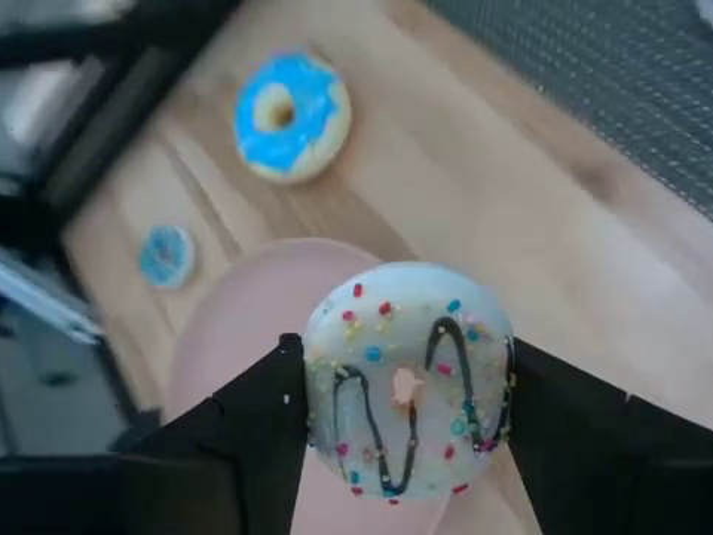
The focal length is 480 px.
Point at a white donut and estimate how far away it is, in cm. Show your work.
Pixel: (409, 393)
Edges: (405, 263), (414, 497)
Size in pixels = sqrt((414 - 405)^2 + (497 - 263)^2) = 234 px
Real size ≈ 4.6 cm
Distance from the camera = focal length * real size / size in pixels = 480 * 4.6 / 234 = 9.4 cm
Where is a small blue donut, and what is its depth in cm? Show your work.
Pixel: (293, 112)
Edges: (259, 173), (322, 64)
Size in pixels = sqrt((322 - 259)^2 + (173 - 64)^2) = 126 px
Real size ≈ 7.4 cm
Distance from the camera = focal length * real size / size in pixels = 480 * 7.4 / 126 = 28.2 cm
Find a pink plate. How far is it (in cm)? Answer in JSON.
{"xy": [257, 305], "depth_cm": 29.5}
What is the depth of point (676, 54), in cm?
22.7
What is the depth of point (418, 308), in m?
0.090
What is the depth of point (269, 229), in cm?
31.6
